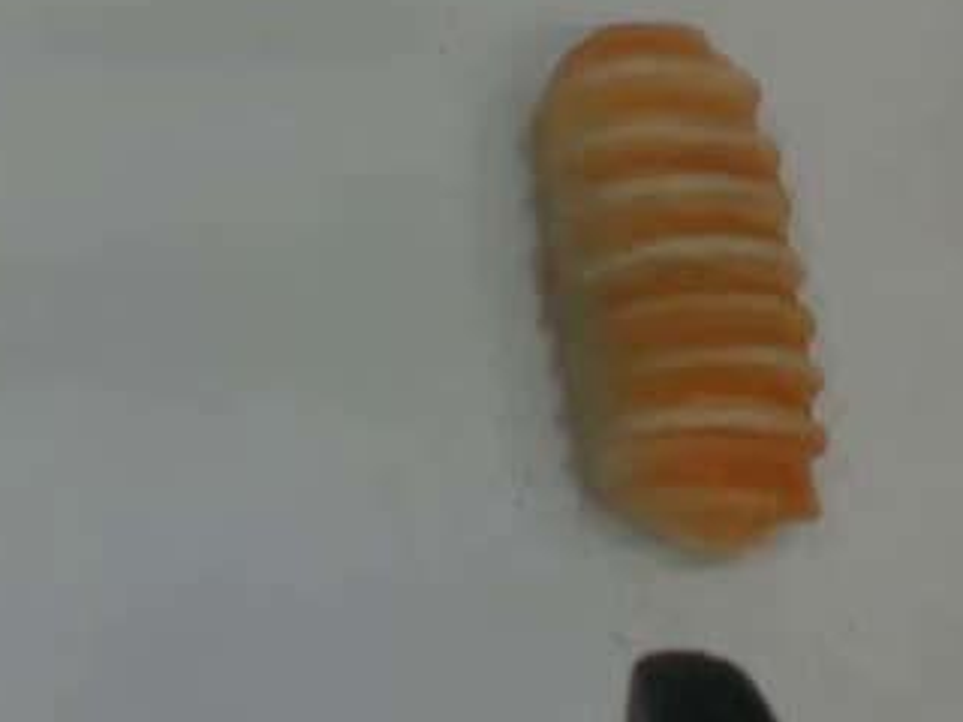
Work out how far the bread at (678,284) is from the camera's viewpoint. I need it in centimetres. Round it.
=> 46 centimetres.
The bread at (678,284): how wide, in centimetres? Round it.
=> 7 centimetres.
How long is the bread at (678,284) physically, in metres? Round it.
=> 0.15 metres.
